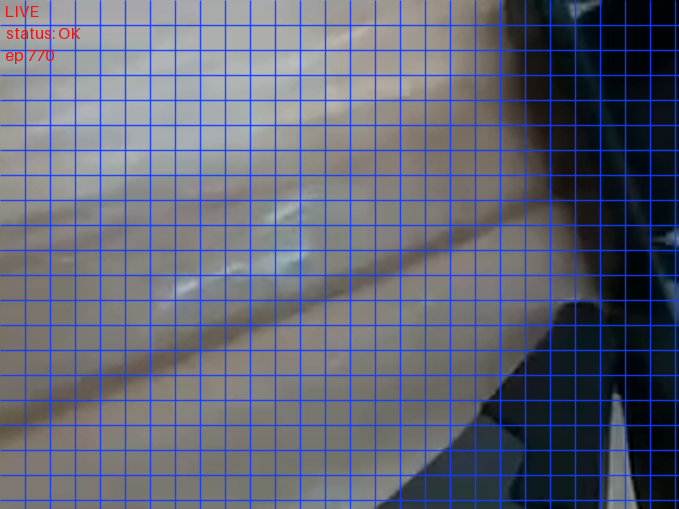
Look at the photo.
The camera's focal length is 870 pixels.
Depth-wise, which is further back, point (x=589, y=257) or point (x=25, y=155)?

It would be point (x=589, y=257).

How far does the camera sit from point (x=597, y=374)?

It's roughly 3.2 inches from the lens.

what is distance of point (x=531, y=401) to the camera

3.0 inches.

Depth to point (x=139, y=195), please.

Approximately 3.5 inches.

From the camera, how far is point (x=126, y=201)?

Somewhere near 3.5 inches.

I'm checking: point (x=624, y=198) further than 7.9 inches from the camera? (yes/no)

no

